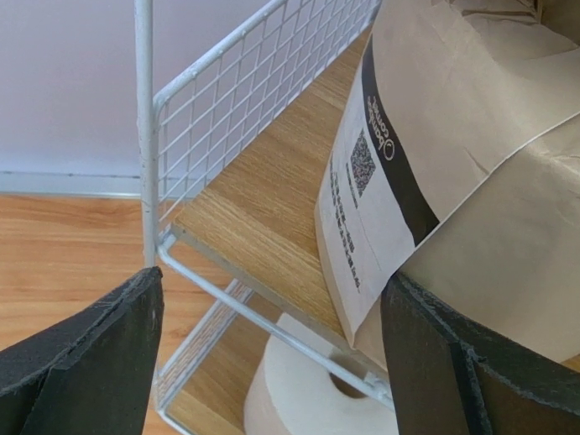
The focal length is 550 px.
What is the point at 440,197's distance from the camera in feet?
0.40

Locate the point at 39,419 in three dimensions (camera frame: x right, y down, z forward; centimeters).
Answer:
(-3.2, 2.6, 6.8)

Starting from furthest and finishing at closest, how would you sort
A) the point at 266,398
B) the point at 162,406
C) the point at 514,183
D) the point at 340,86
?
the point at 162,406 → the point at 266,398 → the point at 340,86 → the point at 514,183

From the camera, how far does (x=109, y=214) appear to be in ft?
1.59

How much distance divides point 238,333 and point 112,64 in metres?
0.23

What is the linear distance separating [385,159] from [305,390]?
20.9cm

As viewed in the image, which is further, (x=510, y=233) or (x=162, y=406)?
(x=162, y=406)

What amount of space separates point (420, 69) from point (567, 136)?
35 mm

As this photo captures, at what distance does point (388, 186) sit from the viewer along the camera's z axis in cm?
14.1

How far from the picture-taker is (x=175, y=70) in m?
0.44

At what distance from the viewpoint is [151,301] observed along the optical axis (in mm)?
132

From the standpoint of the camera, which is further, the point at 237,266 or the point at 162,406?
the point at 162,406

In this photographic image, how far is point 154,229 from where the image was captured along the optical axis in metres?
0.19

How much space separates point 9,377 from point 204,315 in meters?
0.38

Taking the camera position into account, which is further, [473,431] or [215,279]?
[215,279]

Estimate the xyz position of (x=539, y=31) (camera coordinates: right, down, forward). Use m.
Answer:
(0.050, -0.038, 0.111)

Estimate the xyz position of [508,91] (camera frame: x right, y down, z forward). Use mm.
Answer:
(41, -24, 103)

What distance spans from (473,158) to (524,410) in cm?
5.5

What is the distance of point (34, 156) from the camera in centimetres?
49.4

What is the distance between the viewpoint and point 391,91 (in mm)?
133

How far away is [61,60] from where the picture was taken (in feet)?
1.37

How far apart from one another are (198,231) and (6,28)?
289 millimetres

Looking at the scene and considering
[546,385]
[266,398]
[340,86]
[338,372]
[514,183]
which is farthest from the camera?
[266,398]
